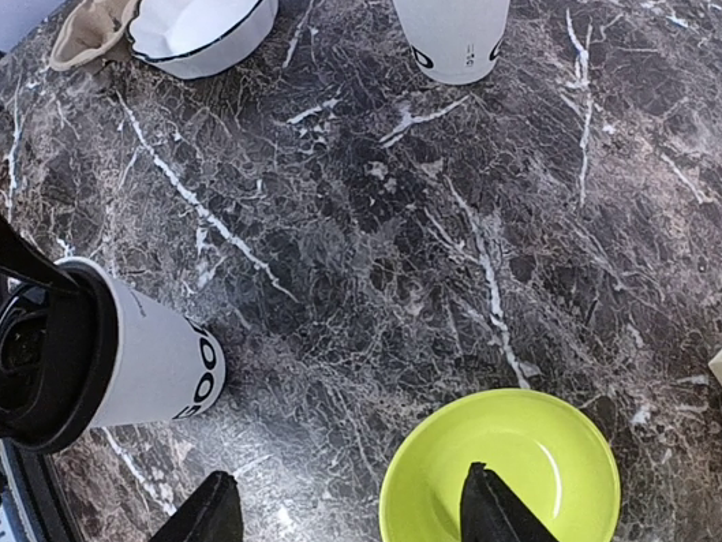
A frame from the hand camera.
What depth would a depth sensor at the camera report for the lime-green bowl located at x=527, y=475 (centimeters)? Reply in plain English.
The lime-green bowl located at x=527, y=475 lies at roughly 22.4cm from the camera.
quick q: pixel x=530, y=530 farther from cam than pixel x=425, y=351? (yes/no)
no
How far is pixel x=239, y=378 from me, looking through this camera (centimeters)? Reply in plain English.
From the viewpoint of this photo, pixel x=239, y=378 is 28.2cm away.
